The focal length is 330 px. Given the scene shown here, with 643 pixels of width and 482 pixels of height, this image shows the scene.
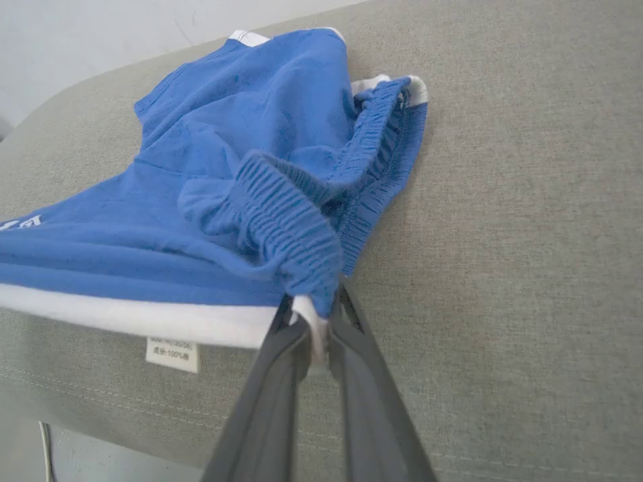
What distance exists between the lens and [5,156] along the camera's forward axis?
0.433 metres

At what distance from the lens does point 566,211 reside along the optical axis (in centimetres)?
16.6

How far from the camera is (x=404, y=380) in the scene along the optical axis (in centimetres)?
15.8

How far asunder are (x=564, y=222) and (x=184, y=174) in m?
0.240

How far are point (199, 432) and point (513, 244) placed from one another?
0.194 m

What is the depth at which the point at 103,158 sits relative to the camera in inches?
13.10

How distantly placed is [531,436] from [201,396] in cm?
16.4

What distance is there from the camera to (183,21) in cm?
61.3

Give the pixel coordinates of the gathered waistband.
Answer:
[296,221]

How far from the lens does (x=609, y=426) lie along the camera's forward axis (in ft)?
0.417

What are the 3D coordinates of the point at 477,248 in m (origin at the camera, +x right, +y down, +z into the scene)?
(0.081, 0.004, 0.171)

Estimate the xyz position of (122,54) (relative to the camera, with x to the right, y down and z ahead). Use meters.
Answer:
(-0.429, -0.401, 0.693)

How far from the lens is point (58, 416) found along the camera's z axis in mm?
217

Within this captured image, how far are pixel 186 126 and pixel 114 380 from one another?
0.183m

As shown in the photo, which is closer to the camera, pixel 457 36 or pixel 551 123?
pixel 551 123

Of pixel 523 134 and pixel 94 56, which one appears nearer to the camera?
pixel 523 134

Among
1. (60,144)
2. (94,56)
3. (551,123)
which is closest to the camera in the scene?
(551,123)

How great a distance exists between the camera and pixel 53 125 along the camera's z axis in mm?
436
